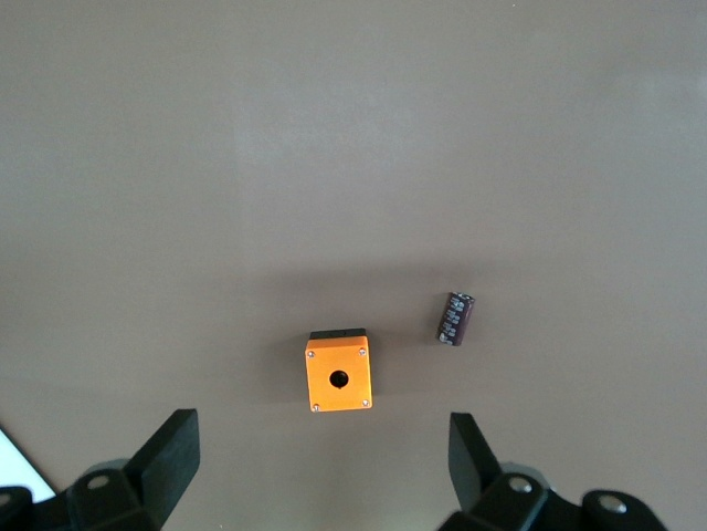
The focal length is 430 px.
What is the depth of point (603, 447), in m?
0.58
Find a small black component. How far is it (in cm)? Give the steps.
Location: (456, 319)
Endpoints: (447, 343), (463, 293)
Span in pixels = √((463 − 447)² + (343 − 293)²) = 52 px
Physical span ≈ 6.5 cm
Depth = focal length × physical span / span in pixels = 430 × 6.5 / 52 = 53.8 cm
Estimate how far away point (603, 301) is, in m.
0.54
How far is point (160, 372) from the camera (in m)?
0.55
